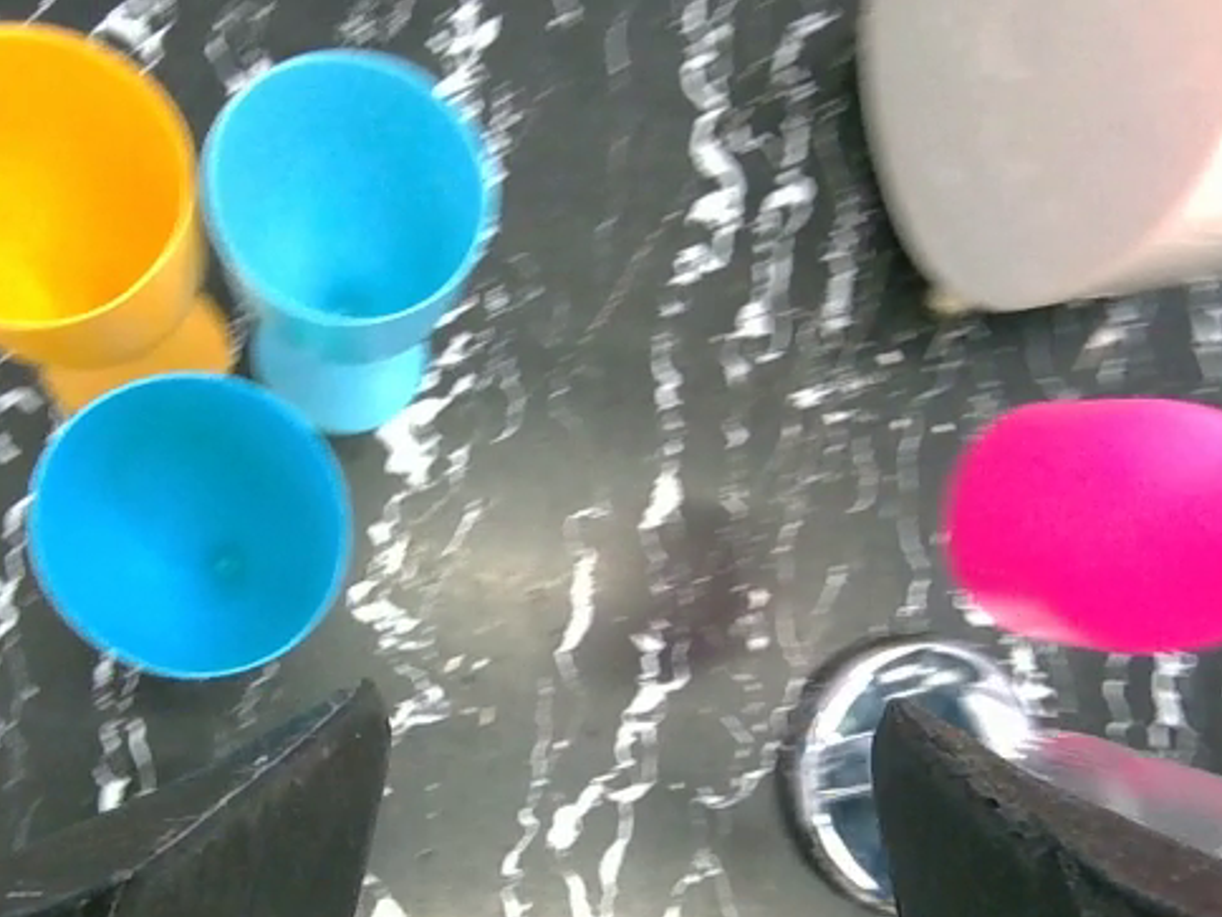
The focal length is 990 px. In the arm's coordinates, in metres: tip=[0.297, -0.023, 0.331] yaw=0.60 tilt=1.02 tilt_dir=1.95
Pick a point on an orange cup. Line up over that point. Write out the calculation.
Orange cup: at (23, 160)
Going straight down, the gripper lands at: (400, 697)
Gap right in the image ≈ -0.130 m
Gap up in the image ≈ 0.159 m
Image right, in the arm's axes = (cos(yaw), sin(yaw)) = (cos(0.60), sin(0.60)) = (0.825, 0.565)
Image up, in the arm's axes = (-sin(yaw), cos(yaw)) = (-0.565, 0.825)
Move = gap right × image right + gap up × image up = -0.130 × (0.825, 0.565) + 0.159 × (-0.565, 0.825) = (-0.197, 0.058) m
Target = tip + move = (0.297, -0.023) + (-0.197, 0.058) = (0.100, 0.035) m
Distance to move = √((-0.197)² + 0.058²) = 0.205 m
Lined up before moving (within 0.02 m)? 0.205 ≥ 0.02, so no
